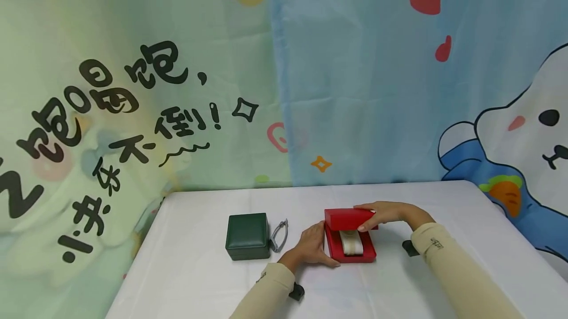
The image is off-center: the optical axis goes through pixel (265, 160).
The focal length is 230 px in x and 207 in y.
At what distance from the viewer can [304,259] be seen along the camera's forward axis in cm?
51.3

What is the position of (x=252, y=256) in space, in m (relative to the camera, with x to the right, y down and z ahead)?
(-0.033, 0.268, 0.567)

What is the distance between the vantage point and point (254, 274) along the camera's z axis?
1.842ft

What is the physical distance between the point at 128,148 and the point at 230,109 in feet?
0.958

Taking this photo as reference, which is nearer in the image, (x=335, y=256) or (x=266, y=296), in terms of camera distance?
(x=266, y=296)

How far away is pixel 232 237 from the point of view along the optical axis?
571 mm

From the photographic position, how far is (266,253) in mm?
562

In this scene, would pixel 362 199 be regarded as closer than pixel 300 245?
No

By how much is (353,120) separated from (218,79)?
0.345m

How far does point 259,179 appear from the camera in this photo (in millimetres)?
772

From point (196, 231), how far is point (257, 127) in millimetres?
384

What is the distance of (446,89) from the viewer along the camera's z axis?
49.3 centimetres

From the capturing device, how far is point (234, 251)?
0.558 metres

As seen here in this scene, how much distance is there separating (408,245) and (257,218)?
34.4 cm

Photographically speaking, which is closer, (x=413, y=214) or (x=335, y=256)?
(x=413, y=214)

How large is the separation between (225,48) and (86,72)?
0.295 metres

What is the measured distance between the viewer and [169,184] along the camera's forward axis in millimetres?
769

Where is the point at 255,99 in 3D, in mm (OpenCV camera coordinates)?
(-23, -166, 559)

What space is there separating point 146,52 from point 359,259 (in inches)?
28.06

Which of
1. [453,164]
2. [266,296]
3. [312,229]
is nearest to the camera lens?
[266,296]

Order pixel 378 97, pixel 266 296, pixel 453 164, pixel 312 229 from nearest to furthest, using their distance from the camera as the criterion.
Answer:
pixel 266 296
pixel 378 97
pixel 312 229
pixel 453 164

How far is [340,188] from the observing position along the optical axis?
2.453 ft

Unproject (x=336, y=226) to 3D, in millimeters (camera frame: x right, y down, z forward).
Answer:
(163, 169, 519)
